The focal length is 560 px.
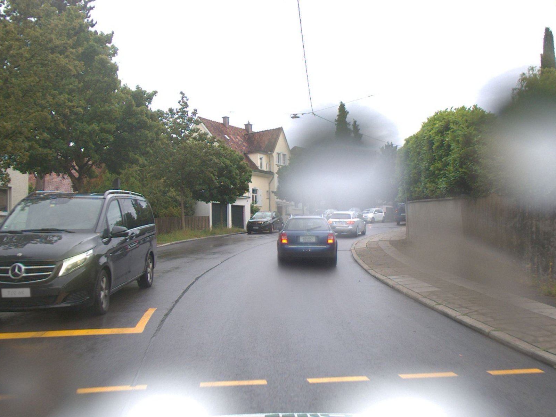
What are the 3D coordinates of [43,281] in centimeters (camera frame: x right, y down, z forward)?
(-320, 95, 767)

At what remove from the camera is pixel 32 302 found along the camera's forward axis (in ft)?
25.0

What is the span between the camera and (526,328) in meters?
7.23

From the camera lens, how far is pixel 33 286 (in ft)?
25.1

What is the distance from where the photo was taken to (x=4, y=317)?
7549 mm

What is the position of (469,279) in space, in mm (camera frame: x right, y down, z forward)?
(4065, 1435, 11899)

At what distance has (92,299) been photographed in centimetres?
804

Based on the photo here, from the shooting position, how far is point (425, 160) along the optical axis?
57.1ft

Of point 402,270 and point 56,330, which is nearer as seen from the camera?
point 56,330

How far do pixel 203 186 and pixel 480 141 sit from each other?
2527 centimetres

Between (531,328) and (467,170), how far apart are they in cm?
679

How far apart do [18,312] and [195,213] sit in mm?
36982

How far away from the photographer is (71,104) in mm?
18910

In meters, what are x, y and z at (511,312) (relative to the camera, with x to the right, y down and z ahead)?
(3.45, 1.46, 8.27)

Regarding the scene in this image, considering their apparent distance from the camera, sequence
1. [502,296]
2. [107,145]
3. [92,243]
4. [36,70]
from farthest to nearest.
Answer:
[107,145] → [36,70] → [502,296] → [92,243]

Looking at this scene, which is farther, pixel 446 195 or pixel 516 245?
pixel 446 195

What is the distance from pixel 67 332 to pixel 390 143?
62.8 m

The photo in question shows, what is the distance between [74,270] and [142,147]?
16863 millimetres

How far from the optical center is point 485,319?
7.81 meters

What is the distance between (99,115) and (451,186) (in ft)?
41.0

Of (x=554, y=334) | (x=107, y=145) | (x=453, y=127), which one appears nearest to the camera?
(x=554, y=334)

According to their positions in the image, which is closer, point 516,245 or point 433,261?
point 516,245

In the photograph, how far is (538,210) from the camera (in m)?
10.8
